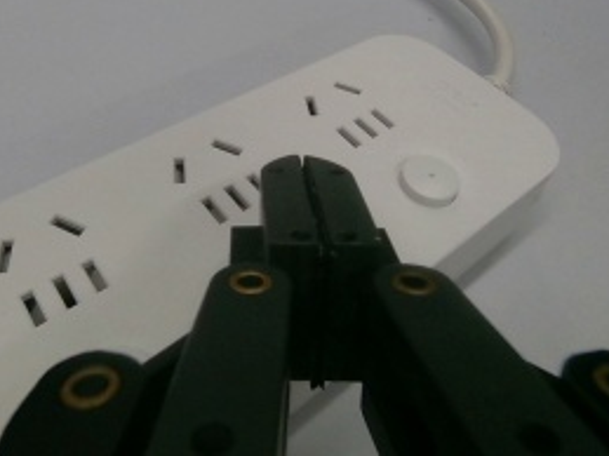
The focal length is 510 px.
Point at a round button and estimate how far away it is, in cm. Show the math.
Location: (426, 177)
Edge pixels: (400, 180), (457, 180)
Size in pixels = 457 - 400 = 57 px
Real size ≈ 1.4 cm
Distance = focal length × real size / size in pixels = 510 × 1.4 / 57 = 12.5 cm
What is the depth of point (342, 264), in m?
0.07
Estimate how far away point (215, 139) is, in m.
0.13
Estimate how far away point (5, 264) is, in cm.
10.6
